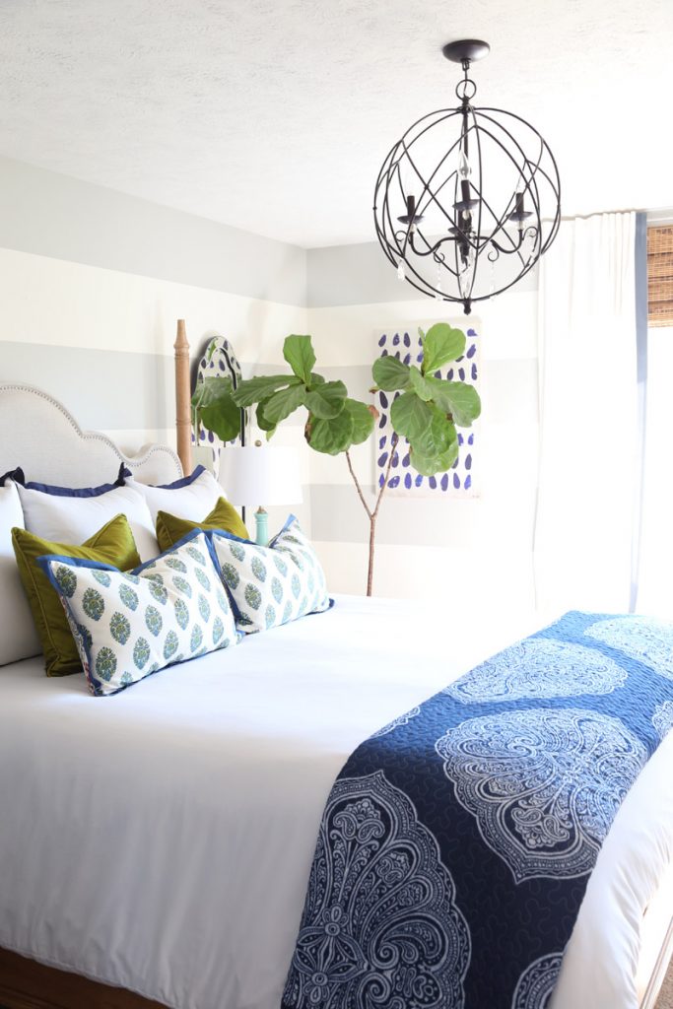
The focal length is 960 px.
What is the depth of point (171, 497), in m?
3.670
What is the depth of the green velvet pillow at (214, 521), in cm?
340.7
